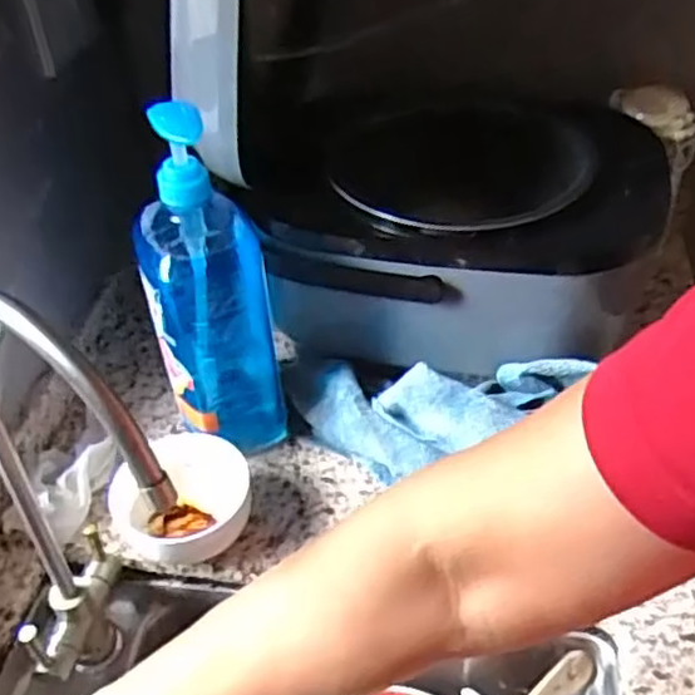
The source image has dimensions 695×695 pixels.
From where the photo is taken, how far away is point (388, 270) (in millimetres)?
623

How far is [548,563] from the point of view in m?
0.292

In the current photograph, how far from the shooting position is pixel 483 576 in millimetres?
311

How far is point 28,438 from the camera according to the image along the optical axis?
66.3cm

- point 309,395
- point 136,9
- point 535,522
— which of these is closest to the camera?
point 535,522

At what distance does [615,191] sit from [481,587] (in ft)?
1.467

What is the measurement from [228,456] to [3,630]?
0.203 metres

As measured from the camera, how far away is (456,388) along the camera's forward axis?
598 millimetres

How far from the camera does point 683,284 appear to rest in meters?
0.835

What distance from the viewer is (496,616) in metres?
0.316

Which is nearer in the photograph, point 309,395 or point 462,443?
point 462,443

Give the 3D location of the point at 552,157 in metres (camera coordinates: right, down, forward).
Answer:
(0.197, -0.182, 0.774)

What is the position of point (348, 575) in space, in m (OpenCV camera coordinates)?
(0.000, 0.095, 0.333)

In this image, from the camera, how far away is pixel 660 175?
687 millimetres

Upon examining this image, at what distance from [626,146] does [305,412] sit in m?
0.376

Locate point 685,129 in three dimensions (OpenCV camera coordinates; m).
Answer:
(0.313, -0.201, 0.746)

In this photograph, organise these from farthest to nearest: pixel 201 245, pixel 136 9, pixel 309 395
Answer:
pixel 136 9 > pixel 309 395 > pixel 201 245

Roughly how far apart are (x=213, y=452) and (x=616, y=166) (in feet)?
1.372

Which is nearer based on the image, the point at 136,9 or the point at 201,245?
the point at 201,245

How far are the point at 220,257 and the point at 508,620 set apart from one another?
0.338m

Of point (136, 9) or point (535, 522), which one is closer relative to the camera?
point (535, 522)

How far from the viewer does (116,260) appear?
2.763ft

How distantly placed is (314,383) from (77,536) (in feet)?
0.742
